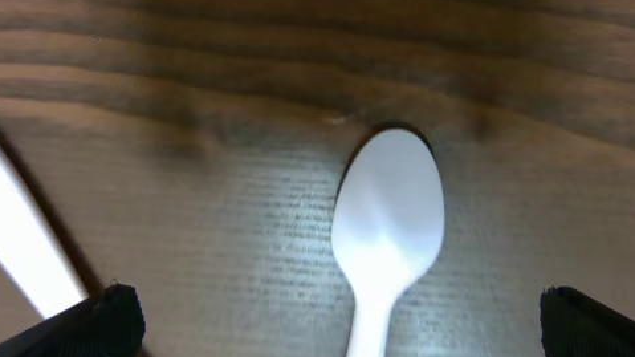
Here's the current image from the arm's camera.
Q1. Need depth of the surface at [377, 242] from the camera. A rough figure will do. Reply in plain English.
A1. Approximately 13 cm.

Q2. between the surface at [569, 348] and the surface at [374, 71] which is further from camera
Reply in plain English.
A2. The more distant is the surface at [374, 71].

Q3. From where this photo was taken, how far away is the surface at [151, 97]? A rough figure will do. Reply in plain English.
A3. About 13 cm.

